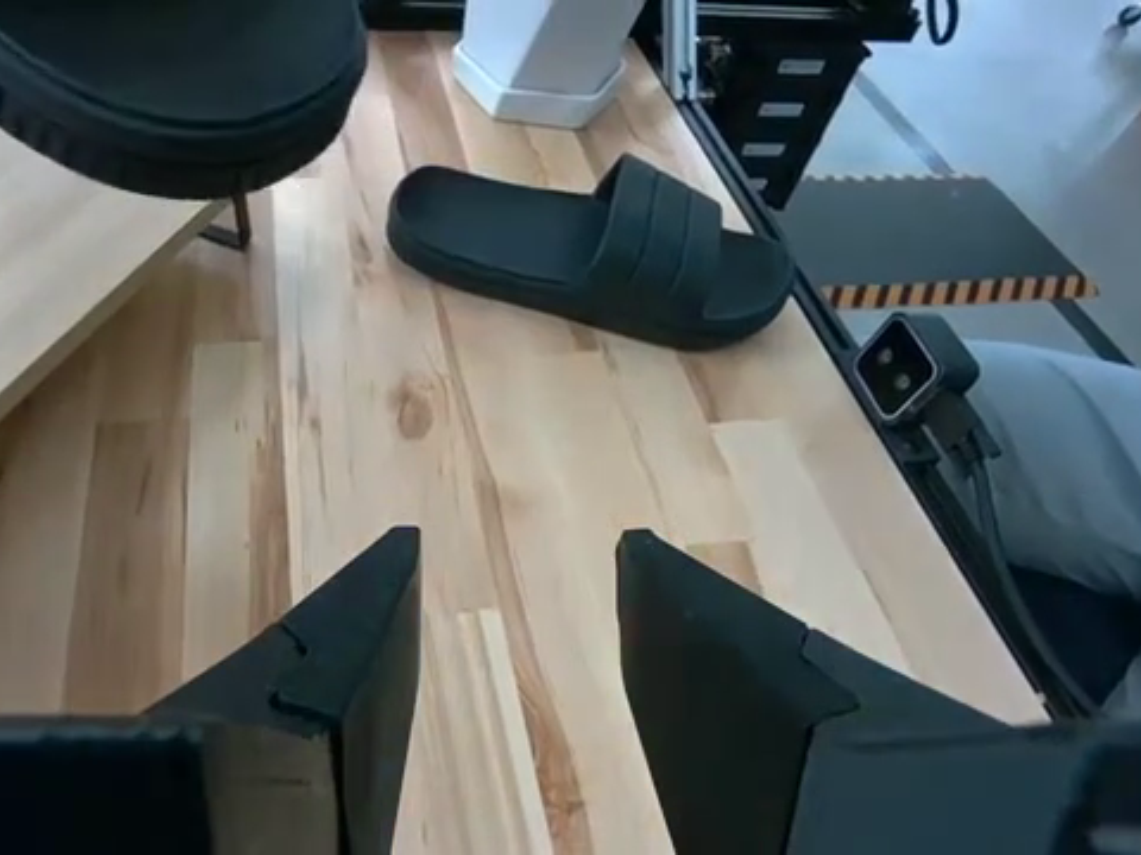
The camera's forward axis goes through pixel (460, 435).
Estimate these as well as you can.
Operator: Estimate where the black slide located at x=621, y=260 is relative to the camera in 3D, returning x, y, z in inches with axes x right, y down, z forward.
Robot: (3.5, -3.8, 16.6)
